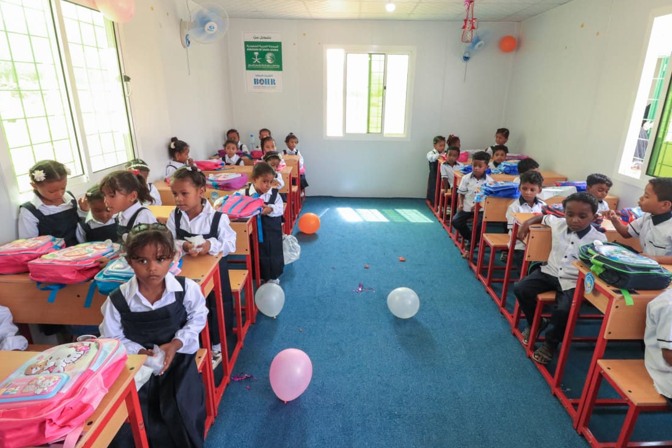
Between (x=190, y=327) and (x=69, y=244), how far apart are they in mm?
1259

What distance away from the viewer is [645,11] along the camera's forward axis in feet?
9.99

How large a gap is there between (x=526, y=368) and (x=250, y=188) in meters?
2.44

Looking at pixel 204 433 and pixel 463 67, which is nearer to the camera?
pixel 204 433

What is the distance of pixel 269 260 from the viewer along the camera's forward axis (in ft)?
10.6

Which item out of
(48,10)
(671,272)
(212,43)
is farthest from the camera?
(212,43)

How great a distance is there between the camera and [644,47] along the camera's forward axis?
306cm

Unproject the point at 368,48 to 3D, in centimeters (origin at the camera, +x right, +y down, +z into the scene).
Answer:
(49, -266, 555)

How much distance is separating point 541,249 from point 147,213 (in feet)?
8.47

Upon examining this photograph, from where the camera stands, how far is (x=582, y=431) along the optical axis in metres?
1.91

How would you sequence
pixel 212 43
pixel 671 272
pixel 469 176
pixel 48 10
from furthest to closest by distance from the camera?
1. pixel 212 43
2. pixel 469 176
3. pixel 48 10
4. pixel 671 272

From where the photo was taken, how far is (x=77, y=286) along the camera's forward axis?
5.63ft

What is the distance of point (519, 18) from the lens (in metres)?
5.11

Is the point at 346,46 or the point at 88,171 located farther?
the point at 346,46

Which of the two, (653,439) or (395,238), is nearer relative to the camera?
(653,439)

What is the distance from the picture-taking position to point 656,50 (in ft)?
10.0

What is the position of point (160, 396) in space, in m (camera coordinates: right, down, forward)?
(-0.72, 0.71, 1.55)

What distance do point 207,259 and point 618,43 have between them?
13.2 ft

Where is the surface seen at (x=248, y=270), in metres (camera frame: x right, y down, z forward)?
(-0.62, 0.33, 2.65)

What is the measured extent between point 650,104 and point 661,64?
0.34m

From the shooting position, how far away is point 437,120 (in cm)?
586

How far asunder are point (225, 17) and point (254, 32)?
5.48 feet

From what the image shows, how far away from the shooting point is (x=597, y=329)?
276cm
